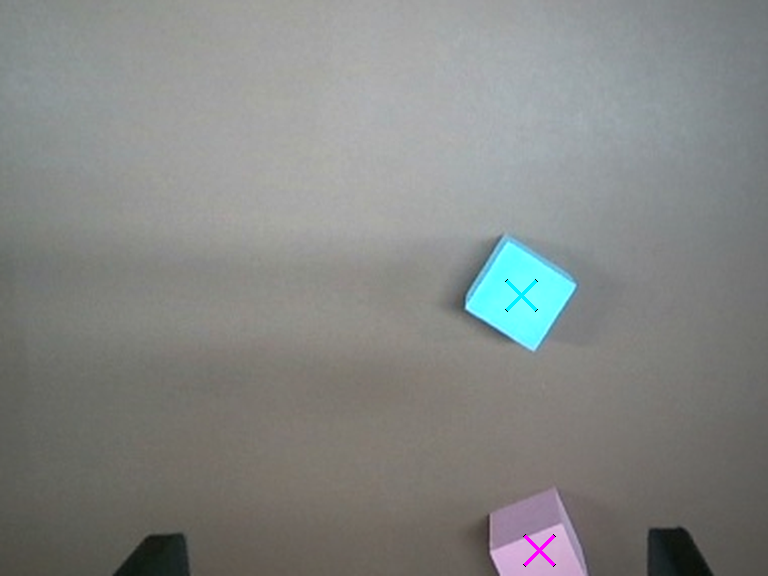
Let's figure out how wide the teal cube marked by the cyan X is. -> 67 mm.
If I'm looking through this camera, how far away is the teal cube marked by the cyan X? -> 567 mm.
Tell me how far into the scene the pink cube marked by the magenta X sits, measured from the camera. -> 585 mm.
